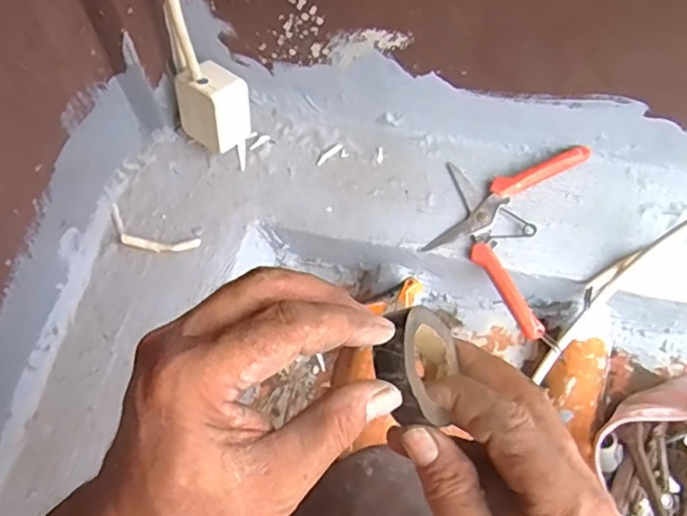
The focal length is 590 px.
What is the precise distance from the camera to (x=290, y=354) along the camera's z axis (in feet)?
0.765

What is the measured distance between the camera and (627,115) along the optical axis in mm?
517

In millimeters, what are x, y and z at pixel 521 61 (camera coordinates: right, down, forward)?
(148, -162, 491)

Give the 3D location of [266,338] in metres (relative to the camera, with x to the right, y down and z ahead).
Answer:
(-0.030, 0.031, 0.229)

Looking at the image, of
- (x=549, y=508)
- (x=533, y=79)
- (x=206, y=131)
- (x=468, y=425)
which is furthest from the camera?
(x=206, y=131)

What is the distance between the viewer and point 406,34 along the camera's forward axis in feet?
1.649

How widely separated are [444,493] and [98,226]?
420mm

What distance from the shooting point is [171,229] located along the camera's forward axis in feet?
1.863

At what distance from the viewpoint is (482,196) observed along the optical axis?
22.01 inches

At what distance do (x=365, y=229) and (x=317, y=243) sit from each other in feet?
0.186

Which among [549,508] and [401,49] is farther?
[401,49]

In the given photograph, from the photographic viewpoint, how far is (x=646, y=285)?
521 mm

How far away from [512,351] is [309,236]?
0.753 ft

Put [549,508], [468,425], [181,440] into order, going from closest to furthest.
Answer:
[181,440], [549,508], [468,425]

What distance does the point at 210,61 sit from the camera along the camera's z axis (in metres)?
0.546

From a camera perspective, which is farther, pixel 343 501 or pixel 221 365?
pixel 343 501

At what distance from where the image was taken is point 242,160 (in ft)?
1.942

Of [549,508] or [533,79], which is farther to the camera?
[533,79]

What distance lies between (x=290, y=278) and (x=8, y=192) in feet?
0.971

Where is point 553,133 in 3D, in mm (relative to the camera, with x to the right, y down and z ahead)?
(198, -117, 558)

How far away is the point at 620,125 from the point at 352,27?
0.253 meters

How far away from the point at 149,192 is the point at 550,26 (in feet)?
1.278

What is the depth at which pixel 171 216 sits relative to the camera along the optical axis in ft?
1.878
